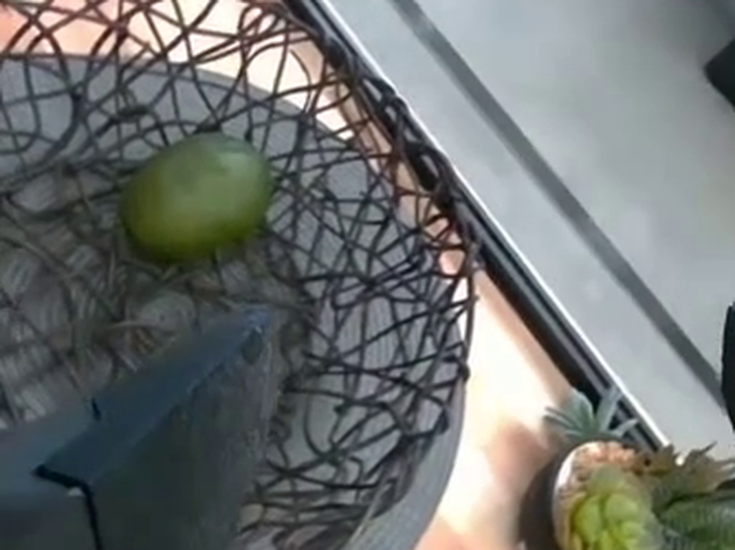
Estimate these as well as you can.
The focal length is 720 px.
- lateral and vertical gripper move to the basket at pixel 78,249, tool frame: left by 0.214 m, then down by 0.094 m
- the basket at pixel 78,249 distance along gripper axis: 0.266 m
